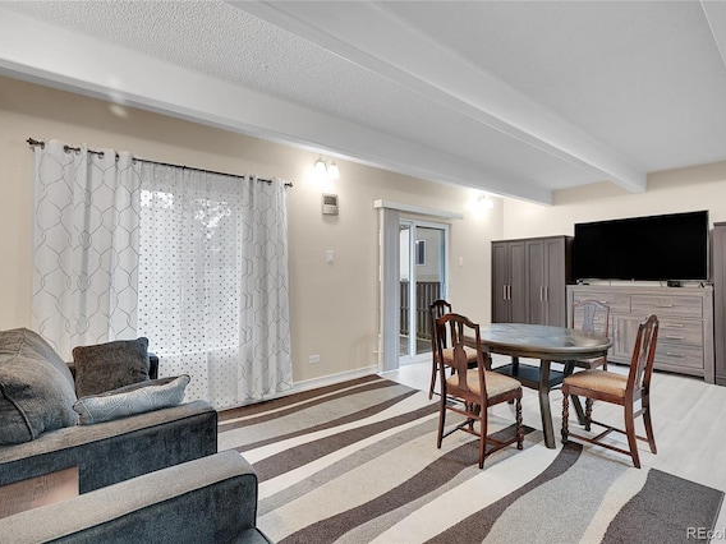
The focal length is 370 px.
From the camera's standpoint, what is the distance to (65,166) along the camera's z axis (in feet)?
8.85

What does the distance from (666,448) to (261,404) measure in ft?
10.8

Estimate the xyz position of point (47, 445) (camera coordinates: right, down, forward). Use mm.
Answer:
(-1125, 618, 1308)

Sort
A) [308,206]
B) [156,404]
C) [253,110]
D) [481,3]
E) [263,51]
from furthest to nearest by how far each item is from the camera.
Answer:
[308,206] → [253,110] → [263,51] → [481,3] → [156,404]

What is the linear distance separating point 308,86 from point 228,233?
1.52 meters

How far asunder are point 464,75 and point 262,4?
1444 millimetres

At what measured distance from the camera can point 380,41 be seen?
6.76ft

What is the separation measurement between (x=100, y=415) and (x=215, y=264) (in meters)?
2.03

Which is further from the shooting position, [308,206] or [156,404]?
[308,206]

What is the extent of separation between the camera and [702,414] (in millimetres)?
3291

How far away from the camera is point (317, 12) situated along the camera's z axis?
180 centimetres

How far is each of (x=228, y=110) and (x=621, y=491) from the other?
3.56m

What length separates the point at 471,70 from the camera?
101 inches

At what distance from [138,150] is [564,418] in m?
3.97

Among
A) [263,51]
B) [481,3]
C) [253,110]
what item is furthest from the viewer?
[253,110]

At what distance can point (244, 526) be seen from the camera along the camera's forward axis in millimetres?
1119

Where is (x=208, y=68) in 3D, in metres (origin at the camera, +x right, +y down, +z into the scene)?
(-1.07, -1.42, 2.55)

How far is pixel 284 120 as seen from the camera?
300 centimetres

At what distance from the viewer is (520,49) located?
7.71ft

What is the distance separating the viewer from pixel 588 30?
7.10 feet

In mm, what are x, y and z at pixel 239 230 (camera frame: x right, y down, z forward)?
(-1193, -402, 3556)

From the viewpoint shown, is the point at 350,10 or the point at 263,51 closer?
the point at 350,10

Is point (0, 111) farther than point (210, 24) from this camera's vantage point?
Yes
